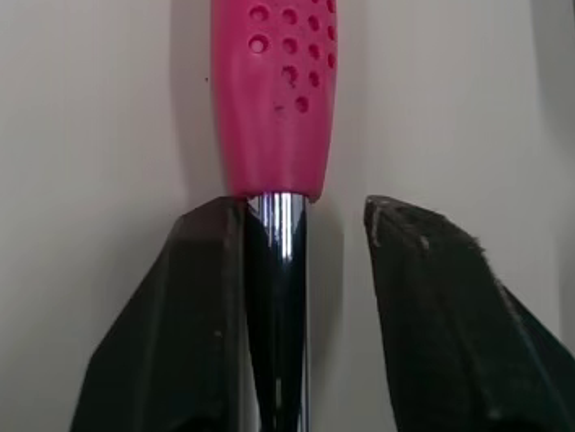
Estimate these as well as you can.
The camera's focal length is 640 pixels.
Query: What's the camera's distance to the surface at 23,36? Roughly is fine.
Result: Around 9 centimeters.
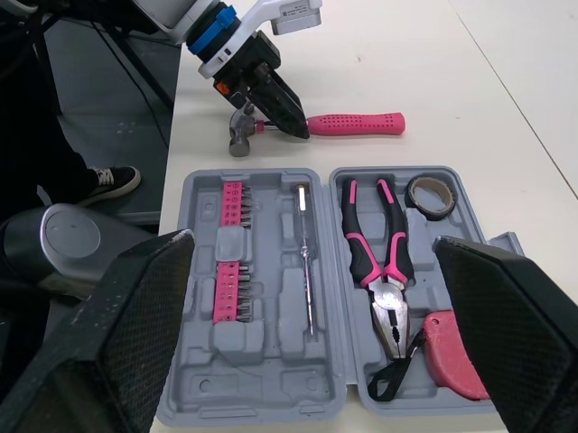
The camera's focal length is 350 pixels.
Query: What's the camera's distance to the surface at 295,289? Roughly is fine.
Result: Around 26 centimeters.
